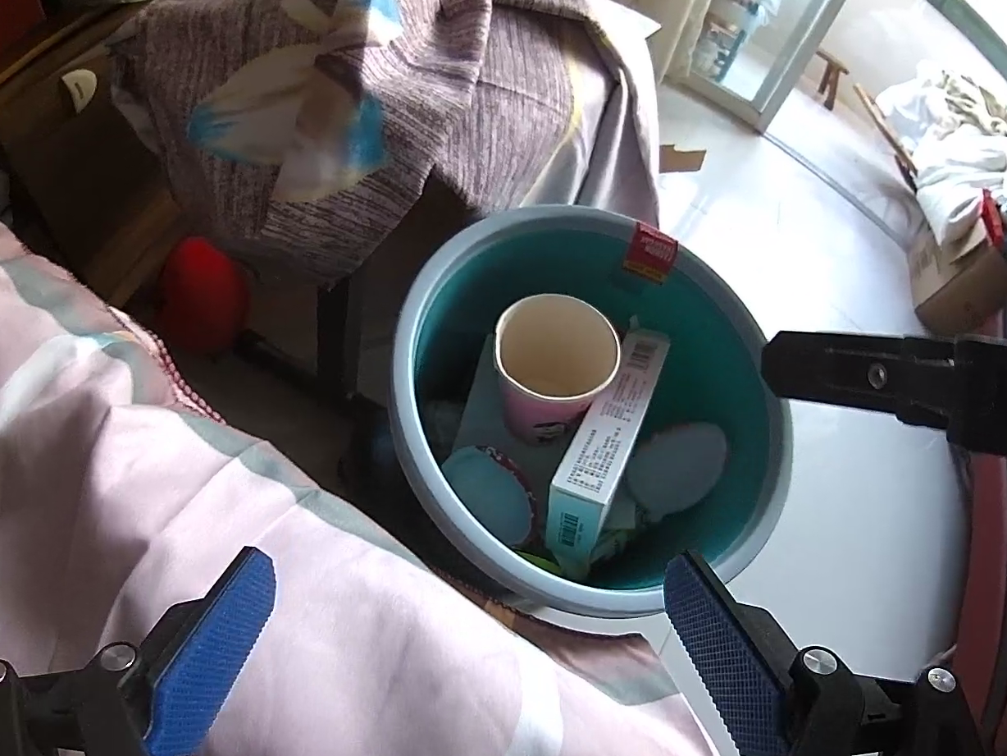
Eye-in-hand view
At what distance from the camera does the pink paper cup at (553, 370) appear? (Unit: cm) 30.4
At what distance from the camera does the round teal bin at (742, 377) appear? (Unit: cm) 28.7
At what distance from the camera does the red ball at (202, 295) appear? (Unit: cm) 57.5
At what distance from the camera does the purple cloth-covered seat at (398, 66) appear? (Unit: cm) 22.8
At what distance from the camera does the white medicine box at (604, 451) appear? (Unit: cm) 26.7
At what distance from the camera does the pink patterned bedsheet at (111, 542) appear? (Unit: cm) 10.6
